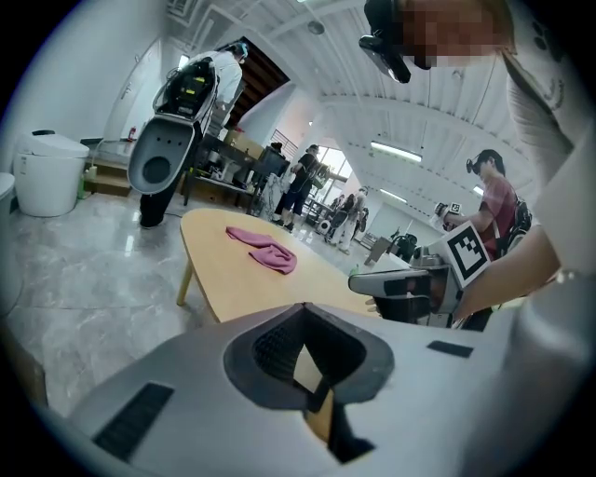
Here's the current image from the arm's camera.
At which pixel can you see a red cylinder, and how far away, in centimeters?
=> not in this picture
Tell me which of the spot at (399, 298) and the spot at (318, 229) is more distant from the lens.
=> spot at (318, 229)
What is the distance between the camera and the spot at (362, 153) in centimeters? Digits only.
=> 383
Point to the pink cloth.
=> (263, 249)
